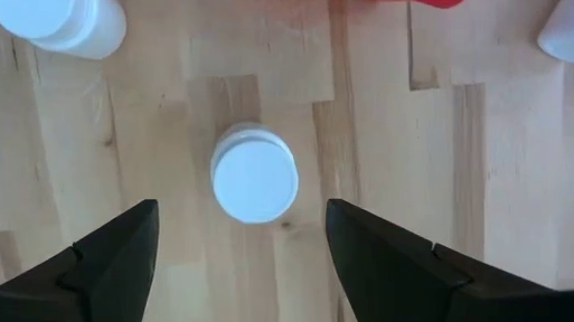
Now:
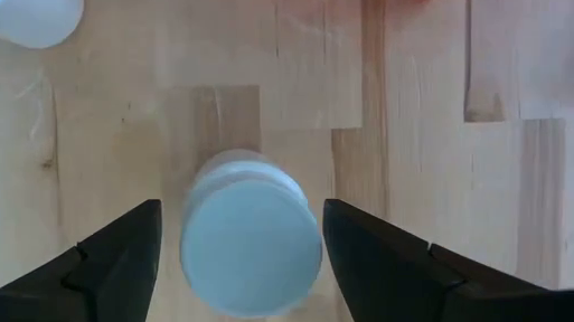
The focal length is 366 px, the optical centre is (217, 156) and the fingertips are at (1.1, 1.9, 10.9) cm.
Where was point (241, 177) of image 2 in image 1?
[247, 140]
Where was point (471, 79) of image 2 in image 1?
[413, 59]
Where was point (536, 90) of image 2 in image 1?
[460, 65]
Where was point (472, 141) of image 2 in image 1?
[416, 104]
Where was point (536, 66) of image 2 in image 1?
[461, 46]
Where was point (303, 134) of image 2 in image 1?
[291, 107]
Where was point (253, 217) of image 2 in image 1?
[258, 163]
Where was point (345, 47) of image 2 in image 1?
[318, 42]
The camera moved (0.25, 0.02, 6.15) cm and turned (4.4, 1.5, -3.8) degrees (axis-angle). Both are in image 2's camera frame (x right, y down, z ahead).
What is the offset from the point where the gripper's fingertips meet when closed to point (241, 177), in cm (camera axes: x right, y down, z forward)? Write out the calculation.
In image 1: (247, 140)
Lens distortion: small
Without the rotation = (247, 140) rotated by (-4.4, -1.5, 3.8) degrees = (237, 170)
Disparity in y = 170 − 177 = -7 px, too small to triangulate
Depth by eye ≈ 9.2 cm
Right of the camera = (x − centre x) × depth / focal length = (241 − 217) × 9.2 / 366 = 0.6 cm
Down from the camera = (y − centre y) × depth / focal length = (177 − 156) × 9.2 / 366 = 0.5 cm
From the fingertips = (right, down, depth) − fingertips = (0.6, 0.5, 9.2) − (1.1, 1.9, 10.9) = (-0.5, -1.4, -1.7) cm
Between the fingers? no
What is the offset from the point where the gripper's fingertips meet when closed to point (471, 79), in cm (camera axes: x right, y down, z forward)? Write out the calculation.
In image 1: (413, 59)
Lens distortion: small
Without the rotation = (413, 59) rotated by (-4.4, -1.5, 3.8) degrees = (403, 102)
Disparity in x = 403 − 471 = -68 px
Pixels from centre = 403 − 217 = 186 px
Depth = (focal length × move right − pixels from centre × move ahead) / disparity = (366 × 0.25 − 186 × 6.15) / (-68) = (91.5 − 1143.9) / (-68) = -1052.4 / (-68) = 15.5 cm
Right of the camera ≈ 11.0 cm
Down from the camera ≈ -3.3 cm
From the fingertips = (right, down, depth) − fingertips = (11.0, -3.3, 15.5) − (1.1, 1.9, 10.9) = (9.9, -5.2, 4.6) cm
Between the fingers? no
